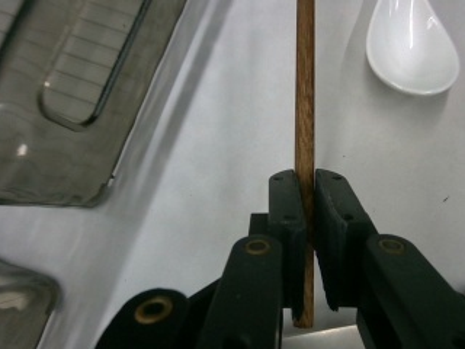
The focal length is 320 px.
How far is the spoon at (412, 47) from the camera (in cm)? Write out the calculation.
Actual size ~ 4.2 cm
Opposite edges: (366, 47), (454, 47)
Apparent size = 454 - 366 = 88 px
Depth = focal length * actual size / apparent size = 320 * 4.2 / 88 = 15.3 cm
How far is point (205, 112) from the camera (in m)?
0.159
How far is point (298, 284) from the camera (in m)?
0.075
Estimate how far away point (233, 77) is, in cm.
16.1
